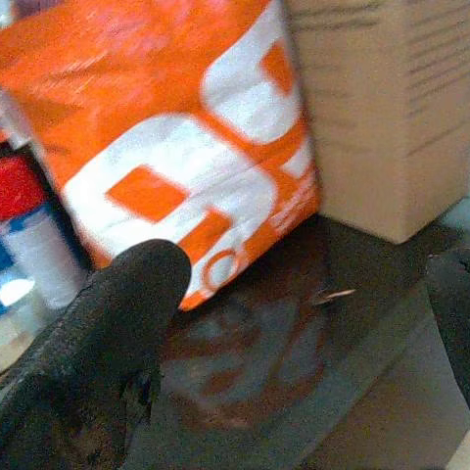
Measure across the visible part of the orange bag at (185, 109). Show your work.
Actual size ≈ 29.2 cm
Endpoints: (59, 188), (287, 46)
Size in the image = √((287 − 59)² + (188 − 46)²) = 269 px
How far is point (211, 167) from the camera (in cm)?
42.3
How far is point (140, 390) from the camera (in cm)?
7.2
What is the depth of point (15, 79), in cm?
34.6
